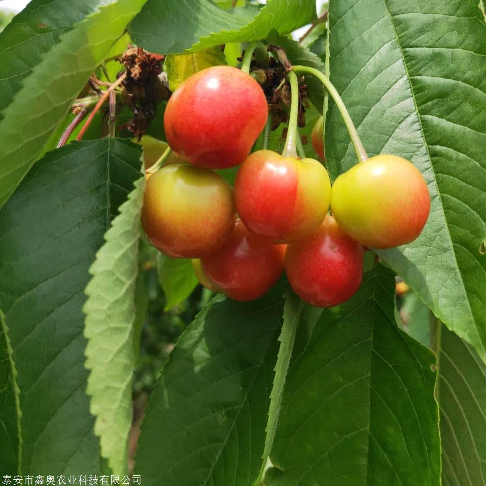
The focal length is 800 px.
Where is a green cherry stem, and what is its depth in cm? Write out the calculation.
Position in the image: (340, 107)
Edge pixels: (304, 65), (367, 159)
Size in pixels = √((367 - 304)² + (159 - 65)²) = 113 px
True size ≈ 2.6 cm
Depth = focal length × true size / size in pixels = 800 × 2.6 / 113 = 18.4 cm
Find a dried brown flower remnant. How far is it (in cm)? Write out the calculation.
Position in the image: (143, 87)
Edge pixels: (141, 137), (143, 49)
Size in pixels = √((143 - 141)² + (137 - 49)²) = 88 px
True size ≈ 2.6 cm
Depth = focal length × true size / size in pixels = 800 × 2.6 / 88 = 23.6 cm
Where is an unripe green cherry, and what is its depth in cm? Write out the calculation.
Position in the image: (381, 201)
Edge pixels: (331, 200), (429, 202)
Size in pixels = √((429 - 331)² + (202 - 200)²) = 98 px
True size ≈ 2.1 cm
Depth = focal length × true size / size in pixels = 800 × 2.1 / 98 = 17.1 cm
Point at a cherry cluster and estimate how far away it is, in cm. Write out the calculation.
Position in the image: (270, 200)
Edge pixels: (165, 165), (410, 241)
Size in pixels = √((410 - 165)² + (241 - 165)²) = 257 px
True size ≈ 5.8 cm
Depth = focal length × true size / size in pixels = 800 × 5.8 / 257 = 18.1 cm
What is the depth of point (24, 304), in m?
0.189
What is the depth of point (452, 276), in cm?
18.4
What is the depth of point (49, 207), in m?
0.196
